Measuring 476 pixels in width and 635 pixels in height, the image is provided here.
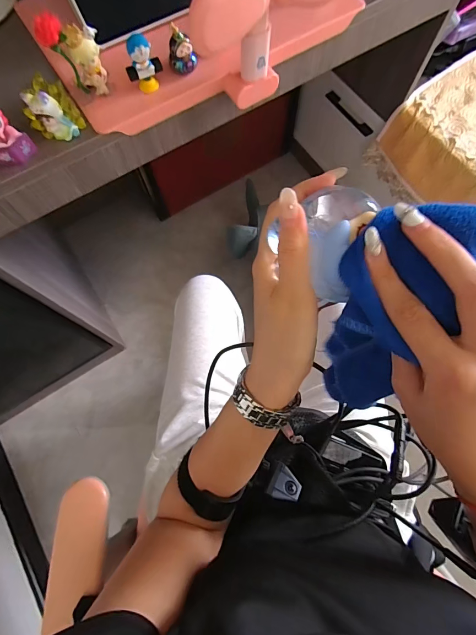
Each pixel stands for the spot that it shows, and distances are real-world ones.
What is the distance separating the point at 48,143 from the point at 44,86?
2.77 inches

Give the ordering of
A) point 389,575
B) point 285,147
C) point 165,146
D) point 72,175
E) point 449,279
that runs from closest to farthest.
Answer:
point 449,279 < point 389,575 < point 72,175 < point 165,146 < point 285,147

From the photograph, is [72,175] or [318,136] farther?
[318,136]

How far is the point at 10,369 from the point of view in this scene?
41.56 inches

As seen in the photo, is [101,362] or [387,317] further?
[101,362]

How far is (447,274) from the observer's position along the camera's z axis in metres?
0.166

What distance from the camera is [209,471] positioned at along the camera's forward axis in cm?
27.4

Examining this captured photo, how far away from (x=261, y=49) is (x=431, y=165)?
23.66 inches

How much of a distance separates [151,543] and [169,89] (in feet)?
1.778

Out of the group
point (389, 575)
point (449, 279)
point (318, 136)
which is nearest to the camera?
point (449, 279)

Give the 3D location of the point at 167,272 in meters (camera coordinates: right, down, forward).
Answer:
(-0.276, -0.176, 1.292)

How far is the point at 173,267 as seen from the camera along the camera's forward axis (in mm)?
1302

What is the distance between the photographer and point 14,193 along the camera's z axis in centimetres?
43.9

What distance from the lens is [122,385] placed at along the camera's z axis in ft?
3.542

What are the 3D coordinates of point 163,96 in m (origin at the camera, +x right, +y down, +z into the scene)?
(-0.105, -0.312, 0.465)

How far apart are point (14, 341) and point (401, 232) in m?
1.203

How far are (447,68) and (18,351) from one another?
1476 mm

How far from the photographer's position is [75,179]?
484mm

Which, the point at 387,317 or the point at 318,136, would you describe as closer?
the point at 387,317

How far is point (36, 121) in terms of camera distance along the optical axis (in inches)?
16.73

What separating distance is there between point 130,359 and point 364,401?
0.950 m

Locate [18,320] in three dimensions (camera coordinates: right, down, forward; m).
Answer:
(-0.707, 0.010, 1.060)

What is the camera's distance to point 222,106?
0.512 m
